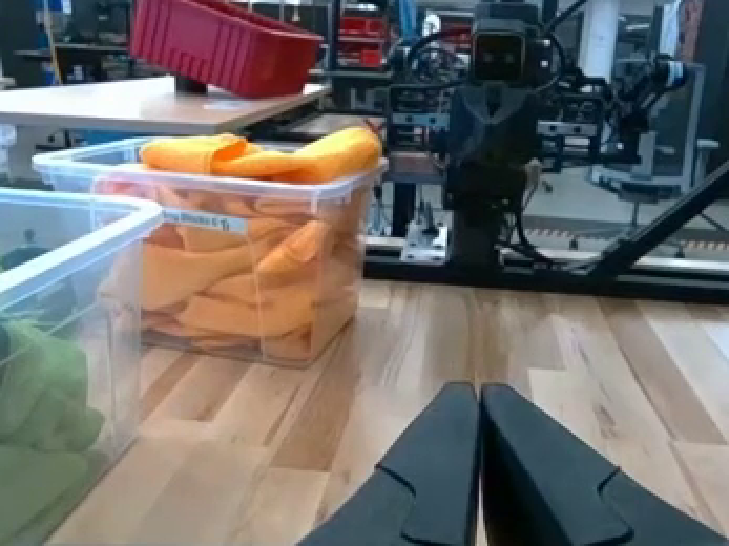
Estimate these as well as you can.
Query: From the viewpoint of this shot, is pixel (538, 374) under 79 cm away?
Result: Yep
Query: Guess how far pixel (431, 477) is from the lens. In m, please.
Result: 0.070 m
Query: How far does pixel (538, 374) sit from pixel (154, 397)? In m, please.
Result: 0.299 m
